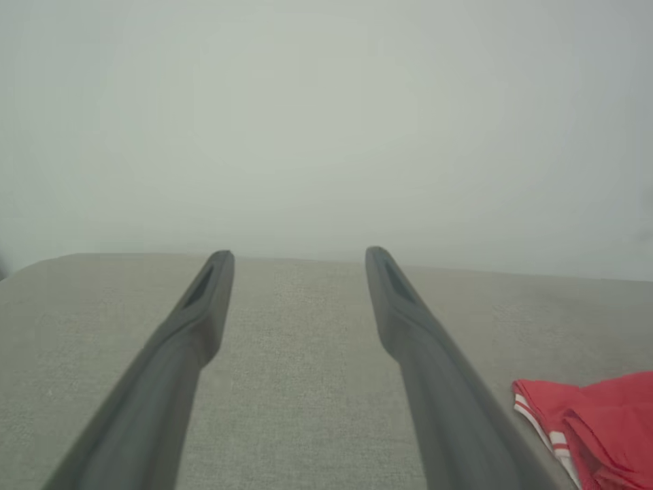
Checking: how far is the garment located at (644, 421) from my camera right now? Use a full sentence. From where the picture was taken, the garment located at (644, 421) is about 0.256 meters away.
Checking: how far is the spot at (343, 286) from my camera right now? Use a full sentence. From where the picture was taken, the spot at (343, 286) is about 0.446 meters away.
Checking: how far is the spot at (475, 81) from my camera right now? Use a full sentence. From where the picture was taken, the spot at (475, 81) is about 0.579 meters away.
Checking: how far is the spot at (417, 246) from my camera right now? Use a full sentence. From where the picture was taken, the spot at (417, 246) is about 0.712 meters away.
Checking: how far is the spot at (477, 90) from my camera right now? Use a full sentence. From where the picture was taken, the spot at (477, 90) is about 0.586 meters away.
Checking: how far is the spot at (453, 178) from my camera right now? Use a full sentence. From where the picture was taken, the spot at (453, 178) is about 0.652 meters away.
